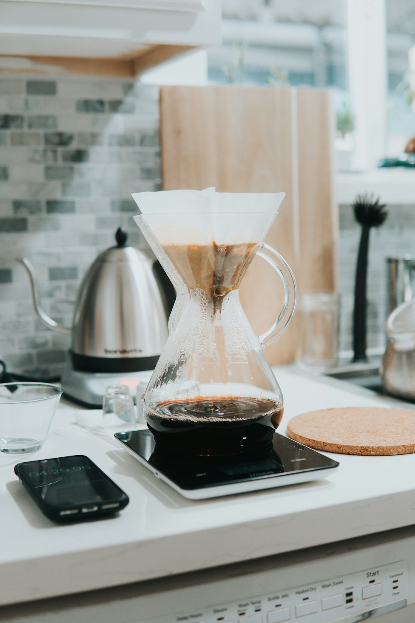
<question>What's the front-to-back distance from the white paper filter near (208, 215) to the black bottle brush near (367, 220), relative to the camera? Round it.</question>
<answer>Roughly 24 in.</answer>
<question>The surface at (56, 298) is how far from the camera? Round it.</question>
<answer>The depth is 53 in.</answer>
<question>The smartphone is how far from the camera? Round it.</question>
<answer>Depth: 32 in.</answer>
